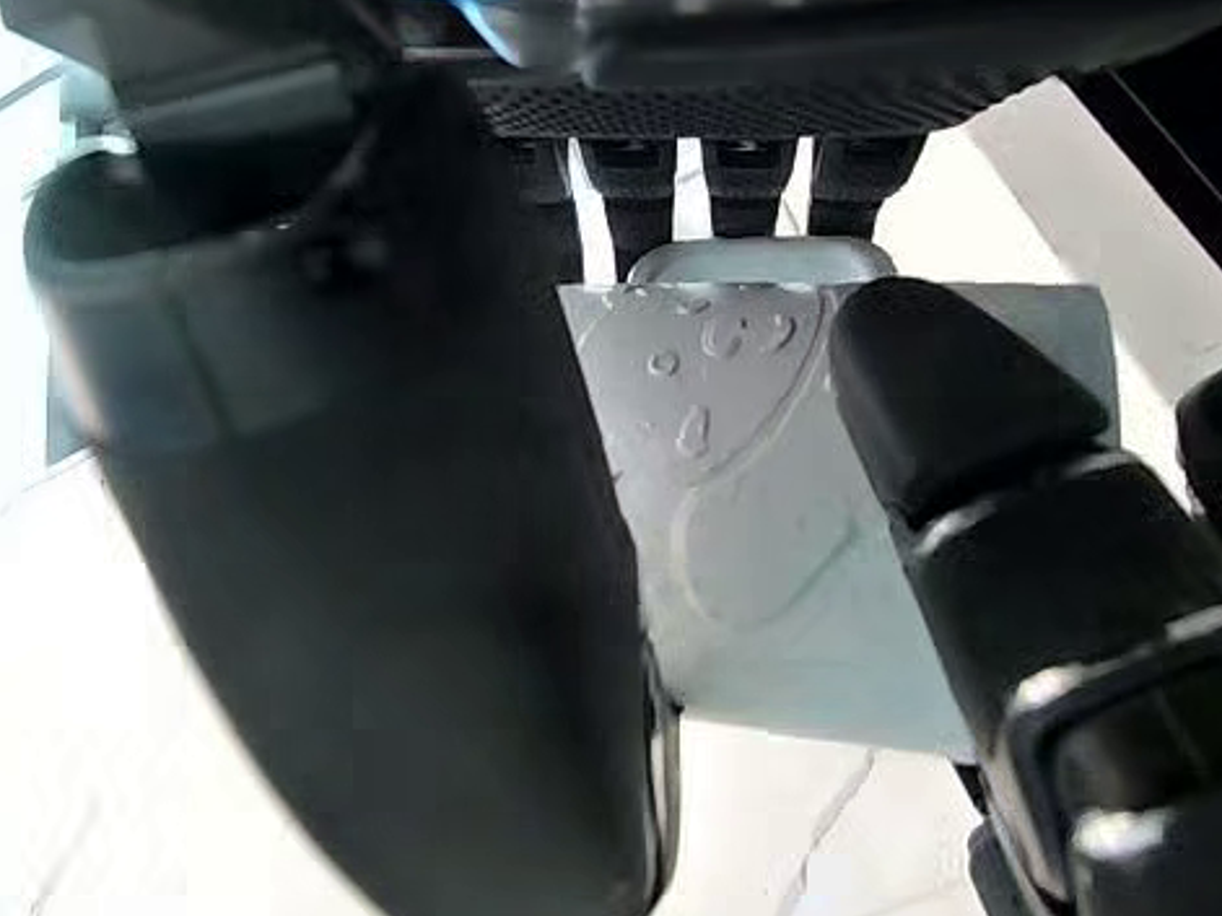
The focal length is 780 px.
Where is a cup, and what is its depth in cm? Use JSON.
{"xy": [748, 515], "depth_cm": 10.1}
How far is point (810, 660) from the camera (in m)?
0.095
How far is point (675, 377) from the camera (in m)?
0.111
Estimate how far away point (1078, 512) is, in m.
0.068
